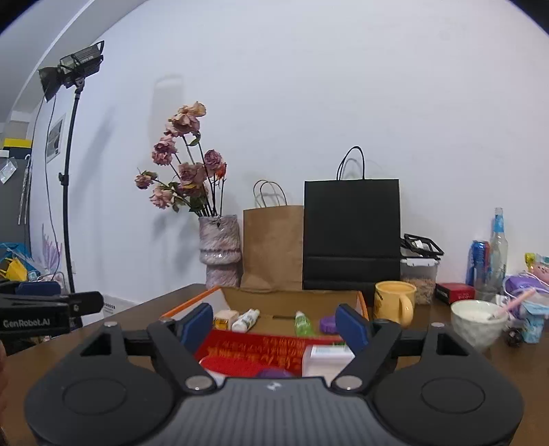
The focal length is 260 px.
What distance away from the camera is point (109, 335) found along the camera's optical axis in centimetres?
7.4

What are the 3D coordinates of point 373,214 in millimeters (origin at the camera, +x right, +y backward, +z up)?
(242, -596, 83)

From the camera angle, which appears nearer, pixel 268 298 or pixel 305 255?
pixel 268 298

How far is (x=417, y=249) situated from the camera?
575mm

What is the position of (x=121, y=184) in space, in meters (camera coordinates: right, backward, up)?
(-0.746, -1.048, 0.310)

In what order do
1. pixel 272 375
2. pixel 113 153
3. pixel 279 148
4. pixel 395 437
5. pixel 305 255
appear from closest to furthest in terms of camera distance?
pixel 395 437 < pixel 272 375 < pixel 305 255 < pixel 279 148 < pixel 113 153

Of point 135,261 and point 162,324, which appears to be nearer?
point 162,324

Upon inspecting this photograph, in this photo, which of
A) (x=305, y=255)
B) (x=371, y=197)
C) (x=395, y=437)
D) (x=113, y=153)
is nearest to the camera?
(x=395, y=437)

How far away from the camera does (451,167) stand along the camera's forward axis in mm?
598

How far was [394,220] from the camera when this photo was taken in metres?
0.577

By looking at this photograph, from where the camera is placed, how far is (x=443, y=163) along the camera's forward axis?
23.87 inches

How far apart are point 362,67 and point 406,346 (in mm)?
871

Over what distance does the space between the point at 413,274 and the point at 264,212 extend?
0.461m

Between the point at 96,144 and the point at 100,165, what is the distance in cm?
16.6

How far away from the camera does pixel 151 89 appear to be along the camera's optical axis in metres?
0.936

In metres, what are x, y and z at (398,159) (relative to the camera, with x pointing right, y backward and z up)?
(0.359, -0.653, 0.260)

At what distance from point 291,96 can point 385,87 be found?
309mm

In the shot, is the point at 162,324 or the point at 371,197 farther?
the point at 371,197

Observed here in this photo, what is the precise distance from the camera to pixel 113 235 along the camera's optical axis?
110.4cm

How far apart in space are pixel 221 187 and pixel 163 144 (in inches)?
10.48

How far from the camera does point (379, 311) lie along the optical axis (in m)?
0.503

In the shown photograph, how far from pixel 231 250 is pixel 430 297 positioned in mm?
587

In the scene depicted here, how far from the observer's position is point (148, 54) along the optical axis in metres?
0.933
